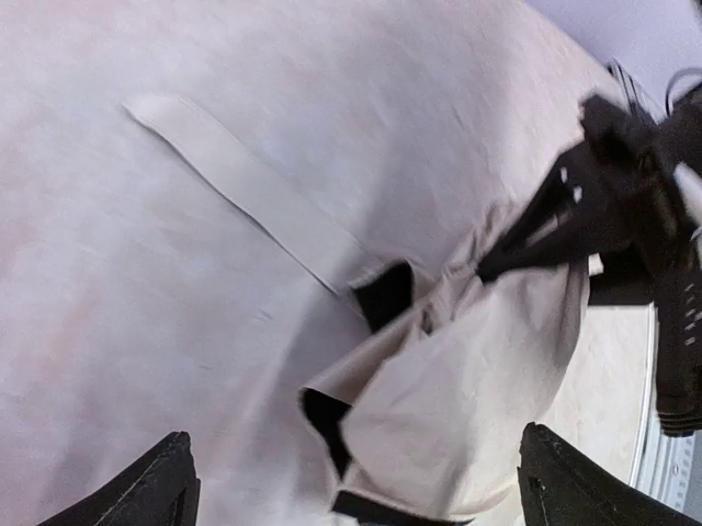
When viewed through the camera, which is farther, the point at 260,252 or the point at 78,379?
the point at 260,252

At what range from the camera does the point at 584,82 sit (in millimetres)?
397

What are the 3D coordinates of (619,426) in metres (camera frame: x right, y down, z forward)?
(0.203, 0.124, 0.227)

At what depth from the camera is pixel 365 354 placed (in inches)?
6.97

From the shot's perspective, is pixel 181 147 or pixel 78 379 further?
pixel 181 147

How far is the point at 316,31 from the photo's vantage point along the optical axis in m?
0.25

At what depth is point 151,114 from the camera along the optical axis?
184 millimetres

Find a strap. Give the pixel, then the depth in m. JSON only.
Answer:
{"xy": [241, 186], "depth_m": 0.189}

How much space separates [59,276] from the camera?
143 millimetres

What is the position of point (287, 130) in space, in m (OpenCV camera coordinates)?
(-0.037, -0.076, 0.210)

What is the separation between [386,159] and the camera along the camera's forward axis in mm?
227

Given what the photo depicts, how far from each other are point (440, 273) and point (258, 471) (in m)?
0.14

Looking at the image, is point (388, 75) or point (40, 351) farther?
point (388, 75)

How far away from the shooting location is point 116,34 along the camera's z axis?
0.19 meters

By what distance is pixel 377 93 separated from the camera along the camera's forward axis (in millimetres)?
246

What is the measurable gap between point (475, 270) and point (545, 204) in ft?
0.17

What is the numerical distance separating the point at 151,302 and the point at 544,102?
14.75 inches

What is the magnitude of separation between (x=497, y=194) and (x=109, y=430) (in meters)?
0.27
